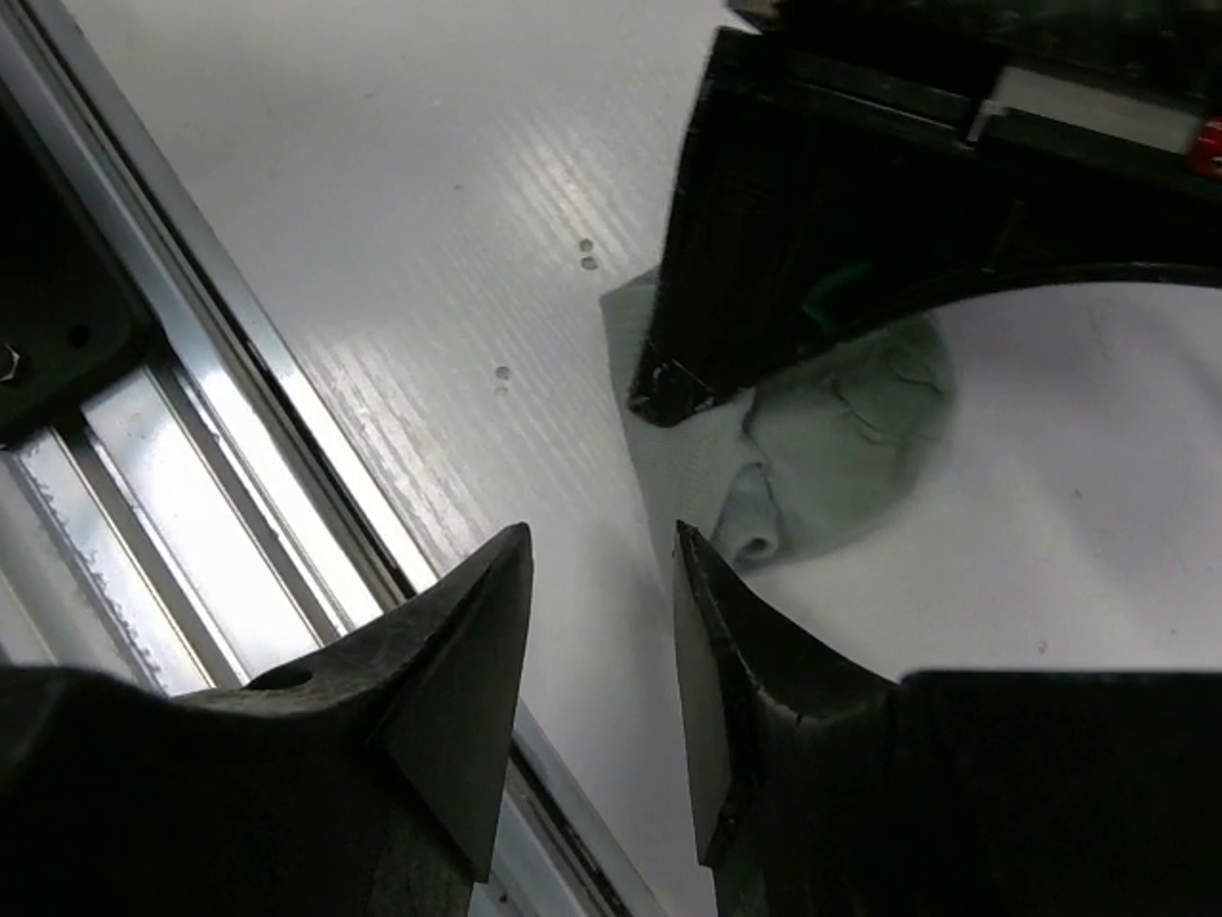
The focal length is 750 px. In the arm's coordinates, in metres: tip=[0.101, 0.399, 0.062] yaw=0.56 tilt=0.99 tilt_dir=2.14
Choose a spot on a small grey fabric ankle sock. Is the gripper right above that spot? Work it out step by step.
Small grey fabric ankle sock: pixel (804, 463)
Spot straight below the gripper: (610, 546)
Offset right in the picture ≈ 0.052 m
Offset up in the picture ≈ 0.023 m
Picture right, in the arm's axes = (cos(yaw), sin(yaw)) = (cos(0.56), sin(0.56)) = (0.847, 0.531)
Picture up, in the arm's axes = (-sin(yaw), cos(yaw)) = (-0.531, 0.847)
Move = offset right × picture right + offset up × picture up = 0.052 × (0.847, 0.531) + 0.023 × (-0.531, 0.847) = (0.032, 0.047) m
Target = tip + move = (0.101, 0.399) + (0.032, 0.047) = (0.133, 0.446) m
Distance to move = √(0.032² + 0.047²) = 0.057 m
Lined up (within 0.02 m)? 0.057 ≥ 0.02, so no
